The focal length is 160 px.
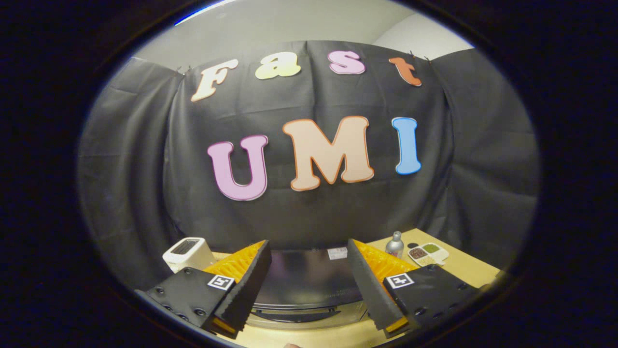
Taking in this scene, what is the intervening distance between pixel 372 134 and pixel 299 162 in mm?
338

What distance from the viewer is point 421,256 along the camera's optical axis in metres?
0.408

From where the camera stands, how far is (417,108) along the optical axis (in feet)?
2.038

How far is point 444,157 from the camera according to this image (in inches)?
26.44

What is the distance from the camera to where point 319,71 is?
1.901 ft

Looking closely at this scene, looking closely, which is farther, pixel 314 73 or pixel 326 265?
pixel 314 73

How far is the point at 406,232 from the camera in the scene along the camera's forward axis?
653 millimetres

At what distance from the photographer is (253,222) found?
625mm

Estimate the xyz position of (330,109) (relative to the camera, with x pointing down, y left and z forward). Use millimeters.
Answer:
(-335, -73, 595)

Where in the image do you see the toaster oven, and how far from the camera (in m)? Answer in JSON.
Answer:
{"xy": [309, 285], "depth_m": 0.360}

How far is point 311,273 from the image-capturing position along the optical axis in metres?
0.418

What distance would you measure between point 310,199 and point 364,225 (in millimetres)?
286

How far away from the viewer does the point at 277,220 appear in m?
0.629

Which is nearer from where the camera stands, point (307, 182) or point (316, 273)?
point (316, 273)

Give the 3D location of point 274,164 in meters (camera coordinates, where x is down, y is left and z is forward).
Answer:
(-0.071, 0.150, 0.605)

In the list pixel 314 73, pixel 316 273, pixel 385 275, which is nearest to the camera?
pixel 385 275

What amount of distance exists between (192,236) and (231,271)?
851 millimetres

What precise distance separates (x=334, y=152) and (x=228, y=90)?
0.630 metres
